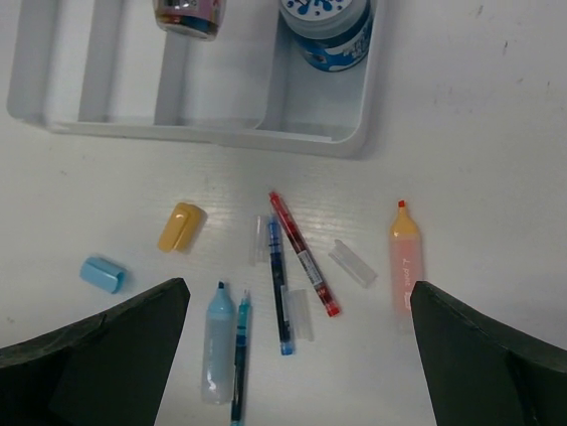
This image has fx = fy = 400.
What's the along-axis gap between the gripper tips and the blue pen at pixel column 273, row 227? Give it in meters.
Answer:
0.142 meters.
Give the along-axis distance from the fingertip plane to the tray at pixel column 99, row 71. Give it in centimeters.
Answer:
27.7 centimeters.
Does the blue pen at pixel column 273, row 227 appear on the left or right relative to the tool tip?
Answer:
Left.
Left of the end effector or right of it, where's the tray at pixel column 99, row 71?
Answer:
Left.
